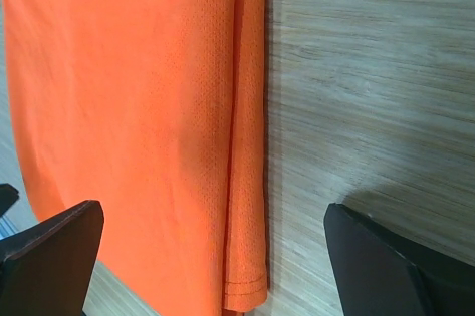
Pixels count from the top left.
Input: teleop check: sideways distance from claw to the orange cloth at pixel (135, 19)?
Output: Left: 36mm.
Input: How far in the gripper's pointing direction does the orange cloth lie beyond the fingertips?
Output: 86mm.
